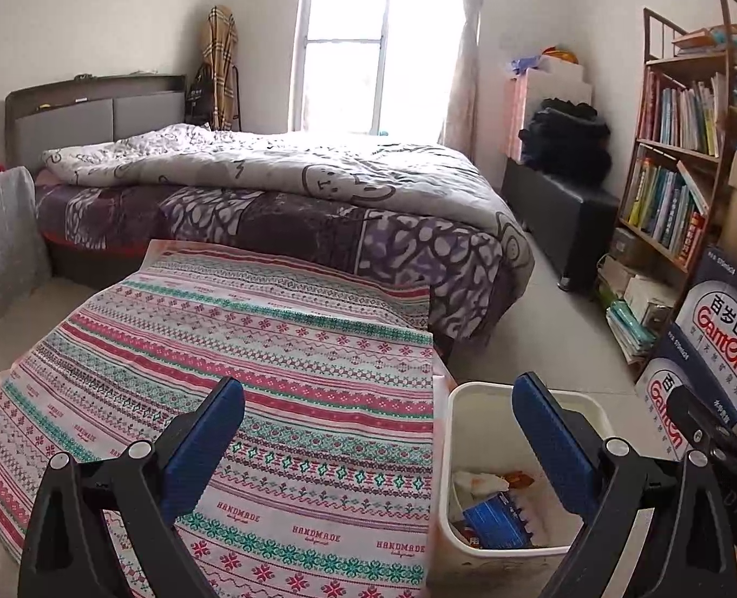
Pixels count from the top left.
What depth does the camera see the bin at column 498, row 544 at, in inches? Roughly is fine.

15 in

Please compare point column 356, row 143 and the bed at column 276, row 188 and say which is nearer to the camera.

the bed at column 276, row 188

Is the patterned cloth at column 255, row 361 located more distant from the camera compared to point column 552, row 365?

no

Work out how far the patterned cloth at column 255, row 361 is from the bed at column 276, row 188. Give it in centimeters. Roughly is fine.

47 cm

